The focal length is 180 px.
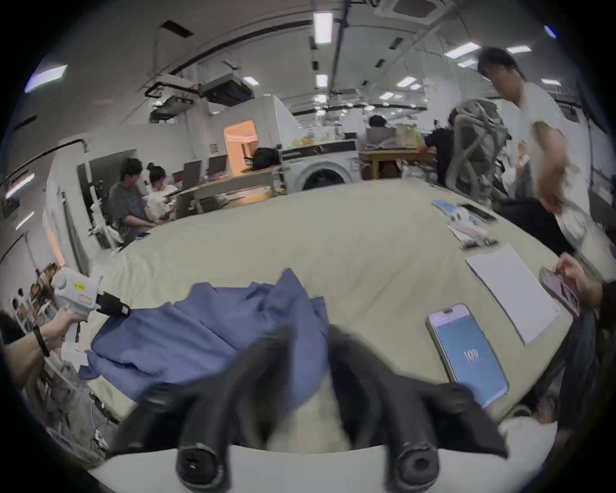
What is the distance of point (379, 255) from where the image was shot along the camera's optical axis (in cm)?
35.2

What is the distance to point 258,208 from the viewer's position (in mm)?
871

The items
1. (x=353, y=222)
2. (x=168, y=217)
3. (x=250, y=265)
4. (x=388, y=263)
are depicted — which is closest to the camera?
(x=388, y=263)

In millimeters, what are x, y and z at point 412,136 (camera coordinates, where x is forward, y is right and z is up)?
(1096, 810, 858)

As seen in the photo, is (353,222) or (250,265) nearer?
(250,265)

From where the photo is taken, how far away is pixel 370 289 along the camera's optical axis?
11.00 inches

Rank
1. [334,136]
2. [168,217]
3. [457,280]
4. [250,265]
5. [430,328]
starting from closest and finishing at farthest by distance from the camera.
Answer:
[430,328], [457,280], [250,265], [334,136], [168,217]

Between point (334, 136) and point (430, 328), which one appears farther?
point (334, 136)

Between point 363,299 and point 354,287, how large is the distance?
0.032 m

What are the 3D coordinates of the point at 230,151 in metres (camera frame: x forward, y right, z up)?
(5.061, -2.521, 3.085)

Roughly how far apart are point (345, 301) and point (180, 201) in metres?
1.822

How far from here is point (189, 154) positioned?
14.552 ft

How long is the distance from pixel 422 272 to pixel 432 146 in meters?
1.210

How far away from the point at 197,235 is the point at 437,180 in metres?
1.575

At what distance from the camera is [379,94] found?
16.785 ft

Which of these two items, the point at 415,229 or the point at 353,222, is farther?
the point at 353,222

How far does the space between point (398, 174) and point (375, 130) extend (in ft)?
1.826

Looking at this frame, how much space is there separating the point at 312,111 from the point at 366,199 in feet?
22.301

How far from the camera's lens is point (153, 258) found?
0.553m

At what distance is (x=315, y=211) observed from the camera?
659 mm

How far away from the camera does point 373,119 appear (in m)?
1.715

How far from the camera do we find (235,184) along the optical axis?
1.229 m

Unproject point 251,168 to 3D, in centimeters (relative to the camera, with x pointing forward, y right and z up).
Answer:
(128.7, -43.5, 60.1)
